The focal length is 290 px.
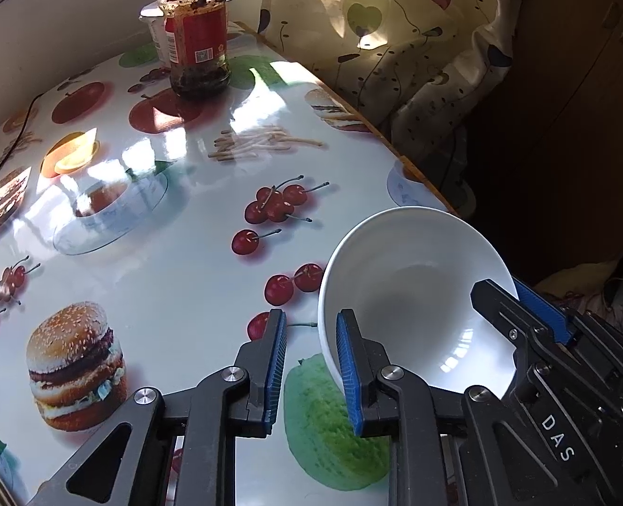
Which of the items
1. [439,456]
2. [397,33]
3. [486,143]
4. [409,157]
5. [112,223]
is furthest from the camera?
[486,143]

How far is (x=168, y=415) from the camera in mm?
63

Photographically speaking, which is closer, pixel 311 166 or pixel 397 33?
pixel 311 166

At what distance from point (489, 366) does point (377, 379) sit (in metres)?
0.09

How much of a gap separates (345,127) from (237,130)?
9.8 cm

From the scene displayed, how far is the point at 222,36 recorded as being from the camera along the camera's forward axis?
0.20 m

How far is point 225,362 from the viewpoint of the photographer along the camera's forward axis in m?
0.15

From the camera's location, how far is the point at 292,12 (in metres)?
0.31

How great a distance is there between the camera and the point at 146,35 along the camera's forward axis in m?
0.31

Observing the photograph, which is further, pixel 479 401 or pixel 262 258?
pixel 262 258

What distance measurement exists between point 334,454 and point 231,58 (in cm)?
40.5

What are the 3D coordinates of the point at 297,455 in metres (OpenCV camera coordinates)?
(-0.007, 0.115, 0.134)

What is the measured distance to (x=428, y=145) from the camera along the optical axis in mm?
433

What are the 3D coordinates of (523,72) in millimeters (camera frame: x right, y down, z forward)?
(559, -468, 487)

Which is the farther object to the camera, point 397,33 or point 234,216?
point 397,33

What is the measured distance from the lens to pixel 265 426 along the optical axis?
0.218 ft

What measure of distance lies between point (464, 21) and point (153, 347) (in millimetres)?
586

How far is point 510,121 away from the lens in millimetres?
591

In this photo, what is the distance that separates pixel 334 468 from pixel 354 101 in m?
0.45

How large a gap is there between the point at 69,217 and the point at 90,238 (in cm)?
3.7

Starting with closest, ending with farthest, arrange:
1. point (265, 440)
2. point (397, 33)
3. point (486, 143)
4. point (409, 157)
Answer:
1. point (265, 440)
2. point (397, 33)
3. point (409, 157)
4. point (486, 143)

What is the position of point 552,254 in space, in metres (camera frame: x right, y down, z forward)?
(0.723, 0.010, 0.642)

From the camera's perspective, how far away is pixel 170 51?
0.647 feet
